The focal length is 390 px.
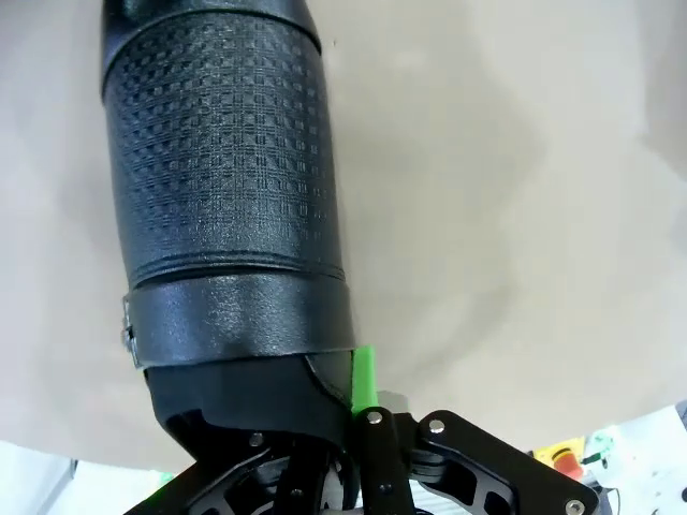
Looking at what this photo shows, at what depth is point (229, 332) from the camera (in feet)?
0.302

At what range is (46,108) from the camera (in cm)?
13.6

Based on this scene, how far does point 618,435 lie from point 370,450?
574 mm

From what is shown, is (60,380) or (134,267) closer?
(134,267)

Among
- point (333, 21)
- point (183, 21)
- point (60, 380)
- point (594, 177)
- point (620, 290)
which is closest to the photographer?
point (183, 21)

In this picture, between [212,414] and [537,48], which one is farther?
[537,48]

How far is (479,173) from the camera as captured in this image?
16.6cm

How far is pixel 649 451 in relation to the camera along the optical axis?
0.388m

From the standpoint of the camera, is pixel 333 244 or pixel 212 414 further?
pixel 333 244

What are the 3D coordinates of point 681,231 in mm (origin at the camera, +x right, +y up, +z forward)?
(215, 21, 185)

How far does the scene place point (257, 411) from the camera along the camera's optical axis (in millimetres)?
93

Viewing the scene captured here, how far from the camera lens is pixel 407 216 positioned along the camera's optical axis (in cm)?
17.6

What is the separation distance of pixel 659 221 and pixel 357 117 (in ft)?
0.620

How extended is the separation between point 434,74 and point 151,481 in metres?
0.581

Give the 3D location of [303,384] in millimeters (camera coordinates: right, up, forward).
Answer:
(-12, -32, 99)

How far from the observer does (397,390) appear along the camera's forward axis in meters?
0.233

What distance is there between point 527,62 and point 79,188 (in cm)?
21.6

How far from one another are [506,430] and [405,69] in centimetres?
26.0

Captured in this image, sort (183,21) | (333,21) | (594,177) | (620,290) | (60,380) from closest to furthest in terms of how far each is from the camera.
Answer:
(183,21), (333,21), (594,177), (620,290), (60,380)

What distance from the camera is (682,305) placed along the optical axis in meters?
0.217

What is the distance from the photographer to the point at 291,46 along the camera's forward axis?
0.329 ft

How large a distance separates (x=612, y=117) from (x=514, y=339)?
0.138m

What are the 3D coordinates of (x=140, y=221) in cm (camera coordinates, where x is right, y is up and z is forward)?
(-5.6, 1.1, 9.5)
